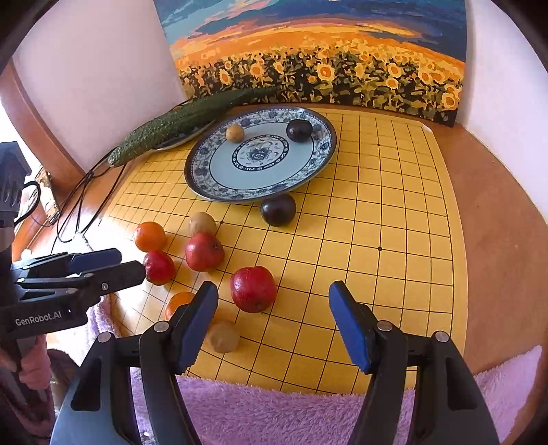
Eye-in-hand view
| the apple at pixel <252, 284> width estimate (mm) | 29 |
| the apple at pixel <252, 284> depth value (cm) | 13 |
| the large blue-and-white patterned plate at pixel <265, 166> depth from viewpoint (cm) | 22 |
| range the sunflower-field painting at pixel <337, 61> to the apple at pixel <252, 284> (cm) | 31 |
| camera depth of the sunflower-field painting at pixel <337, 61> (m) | 0.22 |
